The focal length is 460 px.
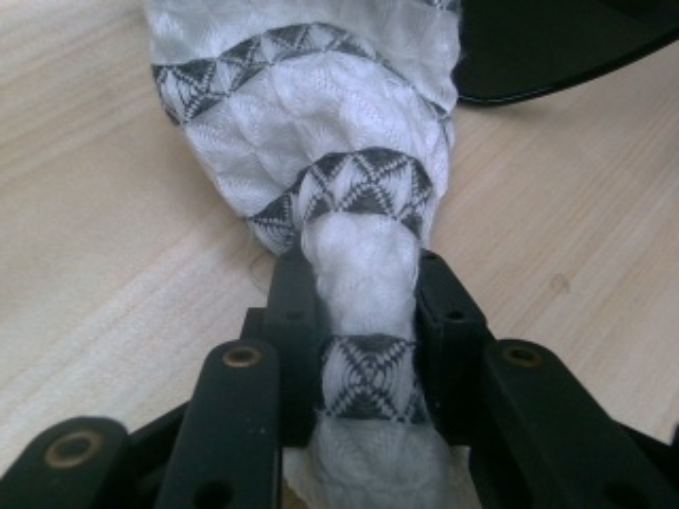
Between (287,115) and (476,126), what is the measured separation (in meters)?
0.090

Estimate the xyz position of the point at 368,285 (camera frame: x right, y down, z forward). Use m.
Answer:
(0.004, 0.005, 0.070)

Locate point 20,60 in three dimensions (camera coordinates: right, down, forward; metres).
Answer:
(-0.087, -0.053, 0.119)

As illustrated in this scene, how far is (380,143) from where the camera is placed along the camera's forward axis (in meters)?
0.076

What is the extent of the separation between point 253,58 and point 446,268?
0.051 metres

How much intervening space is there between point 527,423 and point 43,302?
0.333 feet

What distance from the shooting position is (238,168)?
8.5 cm

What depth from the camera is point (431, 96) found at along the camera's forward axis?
0.295 ft

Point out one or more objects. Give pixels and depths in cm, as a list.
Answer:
- bunched cloth [329,160]: 7.8 cm

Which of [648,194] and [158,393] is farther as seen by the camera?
[648,194]

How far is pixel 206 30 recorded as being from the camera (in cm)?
8.1

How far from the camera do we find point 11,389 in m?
0.094

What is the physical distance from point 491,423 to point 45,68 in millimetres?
138

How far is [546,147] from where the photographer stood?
0.154 m

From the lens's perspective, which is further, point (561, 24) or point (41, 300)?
point (561, 24)

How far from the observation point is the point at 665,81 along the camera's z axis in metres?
0.180

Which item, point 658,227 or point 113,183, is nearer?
point 113,183

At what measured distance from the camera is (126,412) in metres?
0.098
